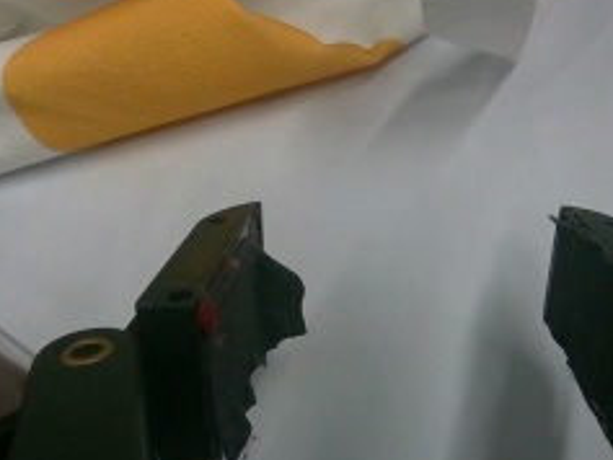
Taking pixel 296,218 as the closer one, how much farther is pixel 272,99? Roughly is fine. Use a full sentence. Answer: Along the optical axis, pixel 272,99 is offset behind pixel 296,218 by 2 cm.
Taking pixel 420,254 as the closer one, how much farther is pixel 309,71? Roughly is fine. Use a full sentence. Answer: Along the optical axis, pixel 309,71 is offset behind pixel 420,254 by 2 cm.
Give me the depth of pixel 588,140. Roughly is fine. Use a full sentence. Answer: Looking through the camera, pixel 588,140 is about 14 cm away.
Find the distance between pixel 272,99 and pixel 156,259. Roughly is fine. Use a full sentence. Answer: The Euclidean distance from pixel 272,99 to pixel 156,259 measures 6 cm.
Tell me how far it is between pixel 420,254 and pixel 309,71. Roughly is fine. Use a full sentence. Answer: In the real scene, pixel 420,254 and pixel 309,71 are separated by 6 cm, point to point.
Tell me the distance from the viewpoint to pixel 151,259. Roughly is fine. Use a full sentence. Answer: From the viewpoint of this photo, pixel 151,259 is 13 cm away.
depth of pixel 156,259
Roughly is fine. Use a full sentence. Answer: From where the picture was taken, pixel 156,259 is about 13 cm away.
